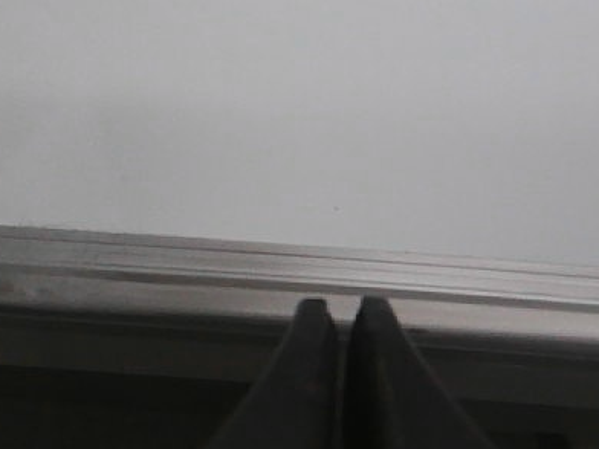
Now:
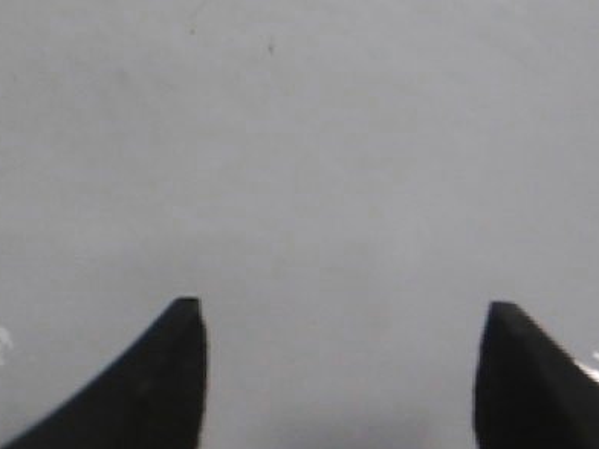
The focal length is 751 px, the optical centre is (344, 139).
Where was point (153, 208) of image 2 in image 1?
out of view
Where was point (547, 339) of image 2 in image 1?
on the gripper
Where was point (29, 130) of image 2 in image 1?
out of view
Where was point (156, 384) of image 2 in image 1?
on the gripper
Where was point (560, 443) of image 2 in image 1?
on the gripper
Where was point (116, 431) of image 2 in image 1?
on the gripper
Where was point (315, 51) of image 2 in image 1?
out of view
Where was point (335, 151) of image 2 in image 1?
out of view
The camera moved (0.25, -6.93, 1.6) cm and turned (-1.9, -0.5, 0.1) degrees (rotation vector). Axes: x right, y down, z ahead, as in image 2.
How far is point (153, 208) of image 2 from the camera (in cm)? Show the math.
In image 1: out of view, so can't triangulate
Estimated depth ≈ 18.1 cm
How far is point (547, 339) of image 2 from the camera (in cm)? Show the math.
In image 1: it moves with the camera, so can't triangulate
Estimated depth ≈ 10.1 cm
